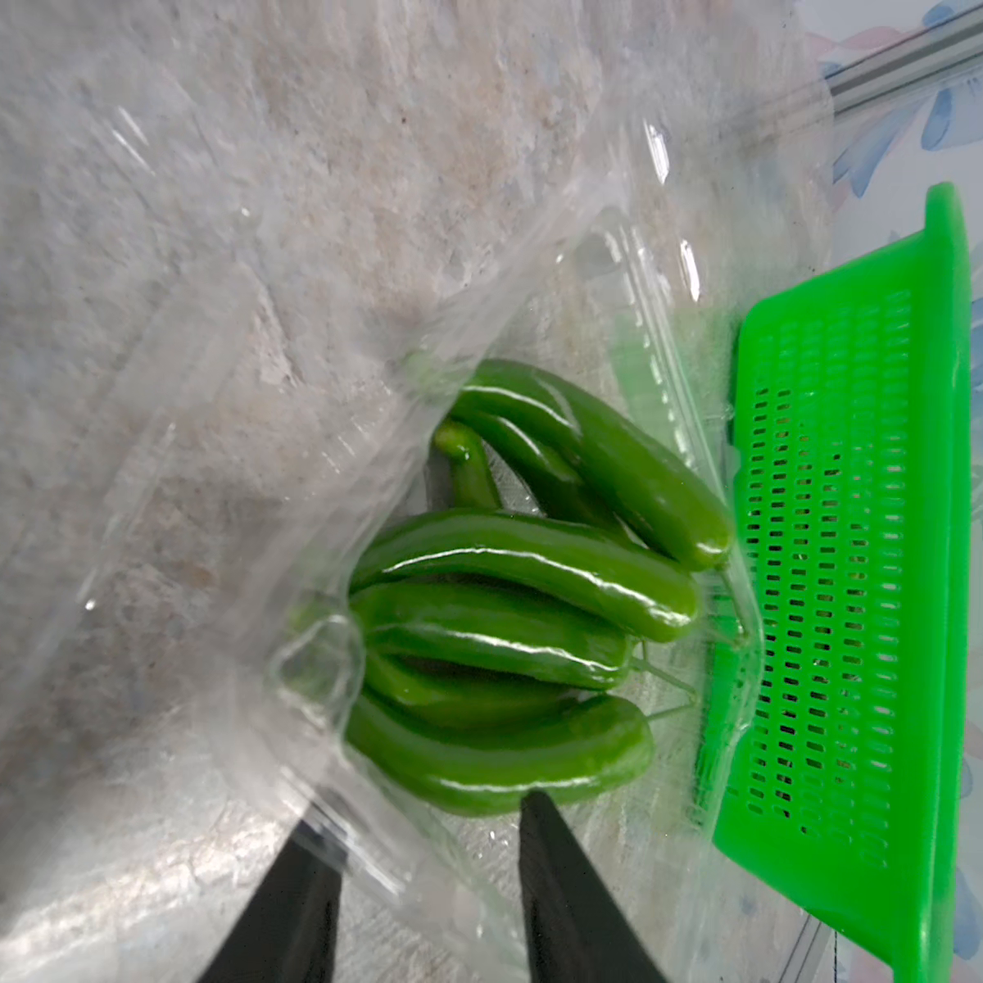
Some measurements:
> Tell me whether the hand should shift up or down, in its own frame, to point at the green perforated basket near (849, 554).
Shift down.
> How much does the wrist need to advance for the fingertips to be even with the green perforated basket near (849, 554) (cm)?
Roughly 15.3 cm.
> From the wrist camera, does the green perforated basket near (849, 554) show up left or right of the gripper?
That's right.
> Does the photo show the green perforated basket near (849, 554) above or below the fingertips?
The green perforated basket near (849, 554) appears above the fingertips in the photo.
